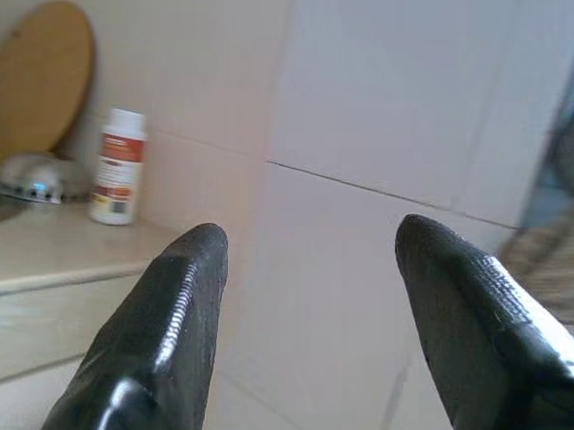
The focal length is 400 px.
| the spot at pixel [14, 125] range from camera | 728 mm |
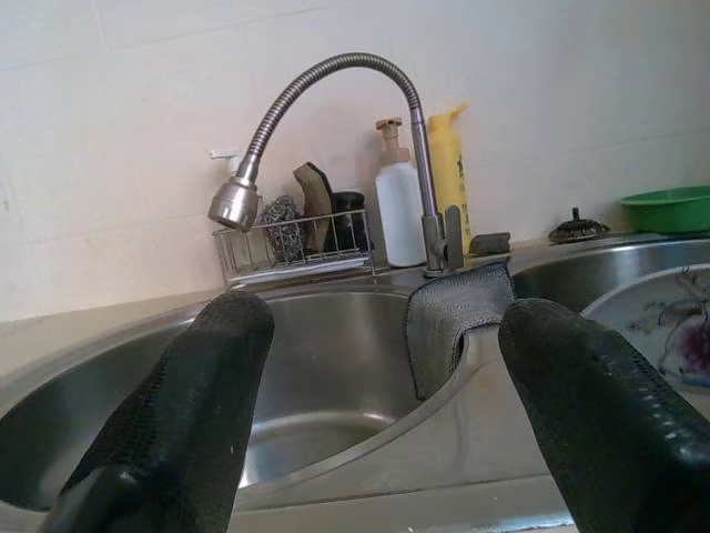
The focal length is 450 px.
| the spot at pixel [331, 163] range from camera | 637 mm |
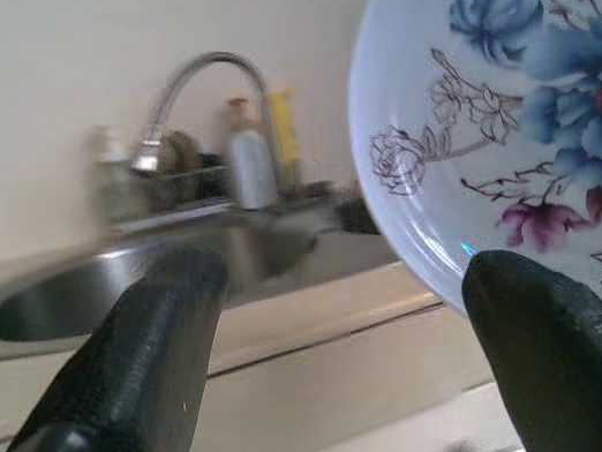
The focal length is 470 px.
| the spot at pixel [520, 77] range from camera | 162 mm |
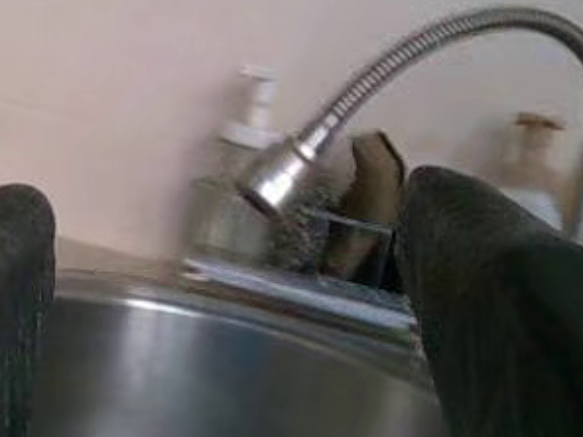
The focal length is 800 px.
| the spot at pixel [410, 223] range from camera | 106 mm |
